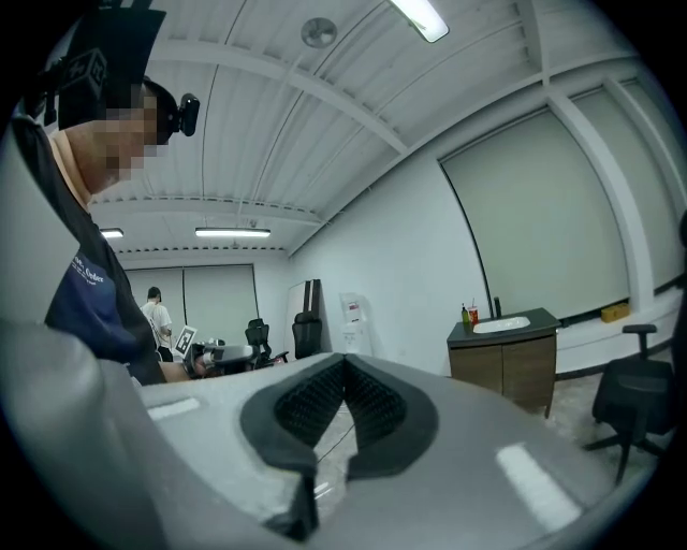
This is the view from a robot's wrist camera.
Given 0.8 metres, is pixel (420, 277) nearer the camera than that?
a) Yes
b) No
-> b
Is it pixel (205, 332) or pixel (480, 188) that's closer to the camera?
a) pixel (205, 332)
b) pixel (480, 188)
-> b
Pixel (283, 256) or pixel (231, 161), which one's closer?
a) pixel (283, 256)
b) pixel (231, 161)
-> b
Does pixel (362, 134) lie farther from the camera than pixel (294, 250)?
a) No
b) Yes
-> a
